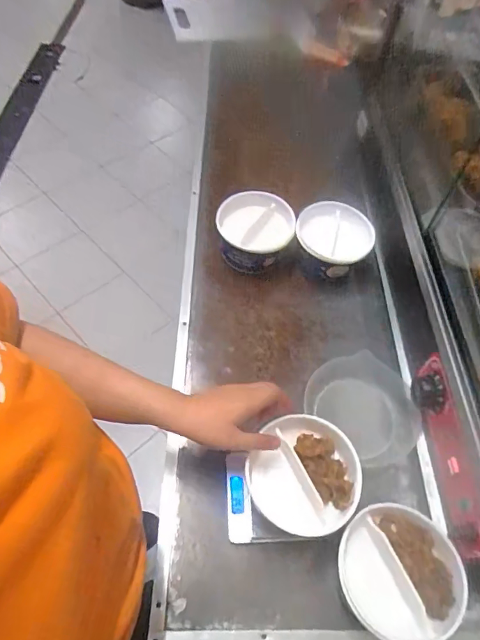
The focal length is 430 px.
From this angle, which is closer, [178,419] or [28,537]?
[28,537]

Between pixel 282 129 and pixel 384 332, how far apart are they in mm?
959

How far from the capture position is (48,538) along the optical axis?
24.5 cm

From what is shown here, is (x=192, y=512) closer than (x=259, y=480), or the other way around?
(x=259, y=480)

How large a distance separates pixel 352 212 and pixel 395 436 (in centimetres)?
37.2

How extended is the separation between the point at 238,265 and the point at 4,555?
0.581 meters

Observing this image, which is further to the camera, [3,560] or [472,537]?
[472,537]

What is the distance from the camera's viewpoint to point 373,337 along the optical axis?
686 mm

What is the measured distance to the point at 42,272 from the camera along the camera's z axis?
6.548 feet

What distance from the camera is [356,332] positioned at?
700 millimetres

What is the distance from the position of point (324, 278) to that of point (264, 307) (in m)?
0.112

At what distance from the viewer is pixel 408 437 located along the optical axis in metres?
0.588

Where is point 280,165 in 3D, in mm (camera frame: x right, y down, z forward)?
(135, -520, 1449)

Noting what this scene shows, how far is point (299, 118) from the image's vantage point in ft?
4.323

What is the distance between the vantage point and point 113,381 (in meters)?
0.458

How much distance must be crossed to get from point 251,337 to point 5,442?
47.1cm

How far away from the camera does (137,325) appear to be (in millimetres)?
1959

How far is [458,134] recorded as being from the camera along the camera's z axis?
768 millimetres

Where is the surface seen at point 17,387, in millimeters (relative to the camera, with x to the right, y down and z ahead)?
(-134, 41, 260)

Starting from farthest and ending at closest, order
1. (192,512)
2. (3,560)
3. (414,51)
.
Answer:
1. (414,51)
2. (192,512)
3. (3,560)

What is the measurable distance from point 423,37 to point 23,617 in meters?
1.000

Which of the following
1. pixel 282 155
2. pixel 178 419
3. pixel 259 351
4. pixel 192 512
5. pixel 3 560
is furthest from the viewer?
pixel 282 155

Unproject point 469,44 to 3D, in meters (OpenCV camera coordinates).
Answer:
(0.439, -0.525, 0.823)
